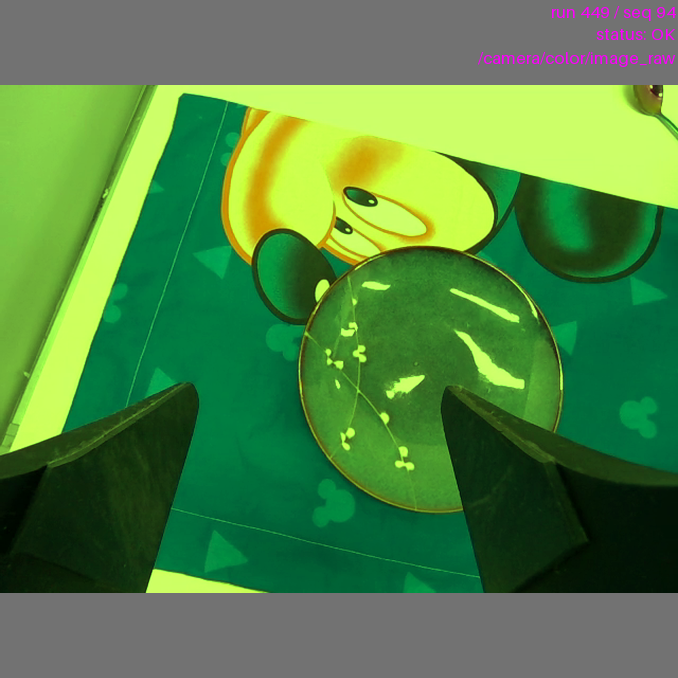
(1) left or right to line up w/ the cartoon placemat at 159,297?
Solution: Left.
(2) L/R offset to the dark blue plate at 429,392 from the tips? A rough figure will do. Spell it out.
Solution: Eight centimetres to the right.
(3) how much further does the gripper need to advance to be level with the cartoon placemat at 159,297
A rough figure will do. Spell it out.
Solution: Eighteen centimetres.
